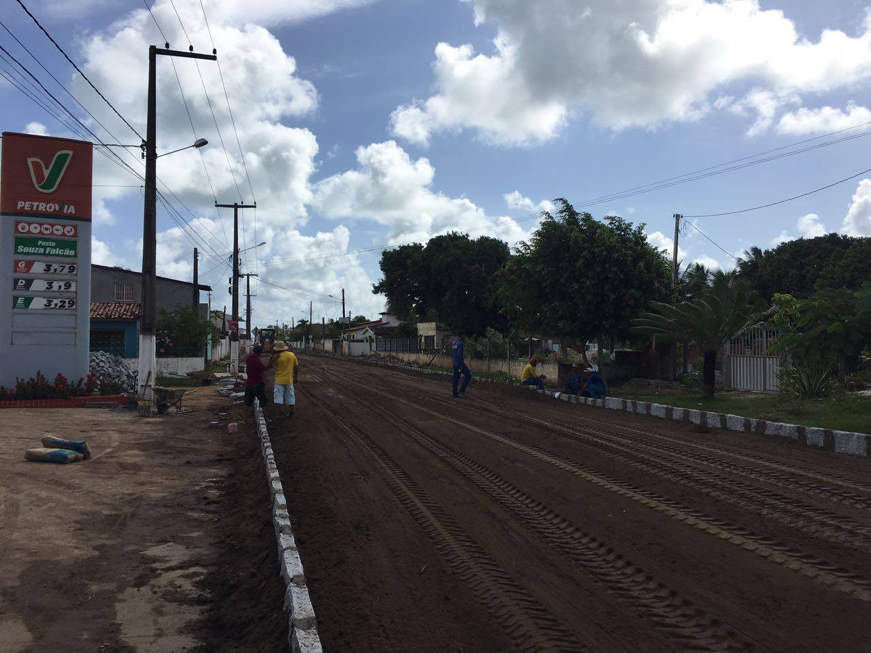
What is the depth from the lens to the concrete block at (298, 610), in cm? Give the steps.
Edges: (293, 583), (304, 630)
True span across the line of sight ≈ 29.0 cm
Apparent span = √((304 − 293)² + (630 − 583)²) = 48 px
Focal length ≈ 670 px
Depth = focal length × true span / apparent span = 670 × 29.0 / 48 = 404.8 cm
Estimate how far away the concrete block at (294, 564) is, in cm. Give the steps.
Edges: (288, 549), (294, 583)
True span across the line of sight ≈ 24.7 cm
Apparent span = √((294 − 288)² + (583 − 549)²) = 35 px
Depth = focal length × true span / apparent span = 670 × 24.7 / 35 = 472.8 cm
